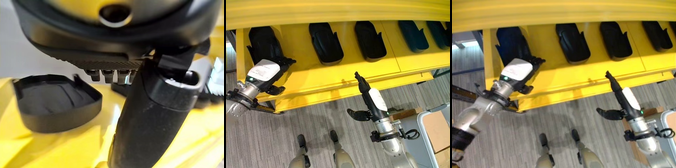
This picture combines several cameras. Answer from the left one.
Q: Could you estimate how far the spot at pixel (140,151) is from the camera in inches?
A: approx. 2.8 in
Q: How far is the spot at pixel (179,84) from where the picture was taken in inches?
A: approx. 2.1 in
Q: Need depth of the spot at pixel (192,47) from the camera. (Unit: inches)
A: approx. 2.1 in
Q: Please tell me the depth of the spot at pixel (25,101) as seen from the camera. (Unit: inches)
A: approx. 8.1 in
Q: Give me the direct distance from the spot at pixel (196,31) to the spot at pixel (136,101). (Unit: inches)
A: approx. 1.8 in
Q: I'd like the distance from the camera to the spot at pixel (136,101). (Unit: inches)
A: approx. 2.6 in
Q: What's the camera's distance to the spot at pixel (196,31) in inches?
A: approx. 1.8 in
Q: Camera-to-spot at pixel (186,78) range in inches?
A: approx. 2.2 in
